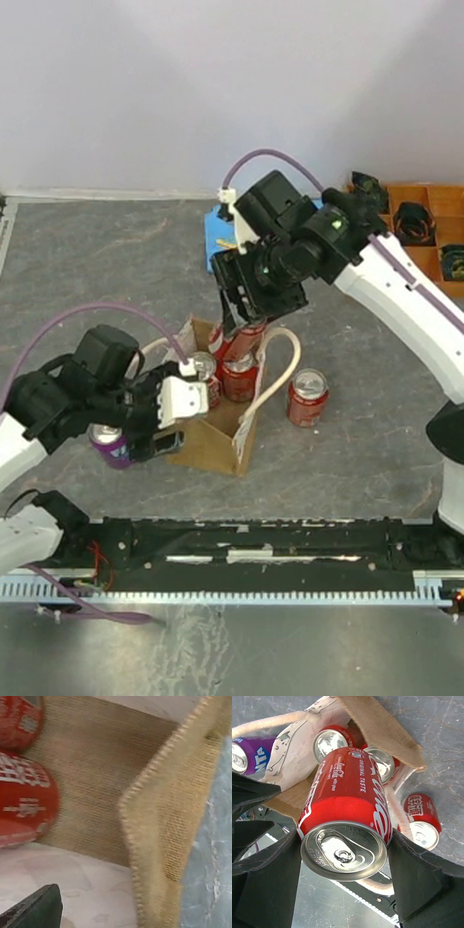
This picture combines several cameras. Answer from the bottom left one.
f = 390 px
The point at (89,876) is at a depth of 9.3 in.
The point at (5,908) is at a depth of 7.5 in.
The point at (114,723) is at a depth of 11.4 in.
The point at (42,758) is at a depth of 11.8 in.
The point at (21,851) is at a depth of 10.9 in.
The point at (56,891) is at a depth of 5.6 in.
